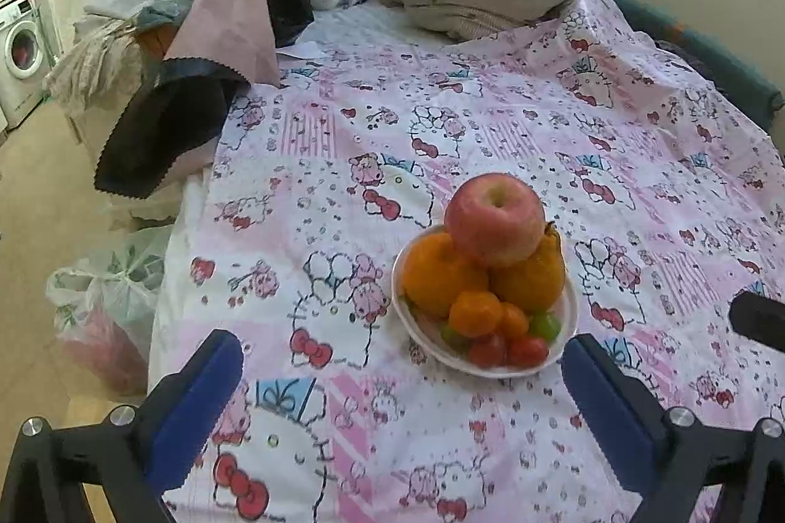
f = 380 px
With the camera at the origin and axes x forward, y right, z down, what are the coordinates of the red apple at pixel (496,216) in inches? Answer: (11.2, 2.9, -0.3)
